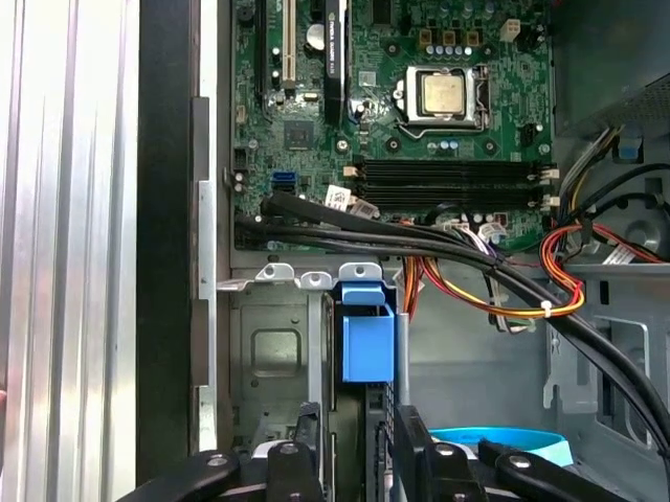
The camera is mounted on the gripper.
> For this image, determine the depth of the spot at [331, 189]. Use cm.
That's 23.8 centimeters.
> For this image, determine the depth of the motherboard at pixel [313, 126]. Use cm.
That's 30.7 centimeters.
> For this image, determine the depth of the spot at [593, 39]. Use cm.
That's 28.5 centimeters.
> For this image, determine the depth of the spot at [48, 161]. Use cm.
That's 31.3 centimeters.
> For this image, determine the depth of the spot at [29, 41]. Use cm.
That's 31.6 centimeters.
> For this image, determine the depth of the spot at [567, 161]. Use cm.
That's 32.8 centimeters.
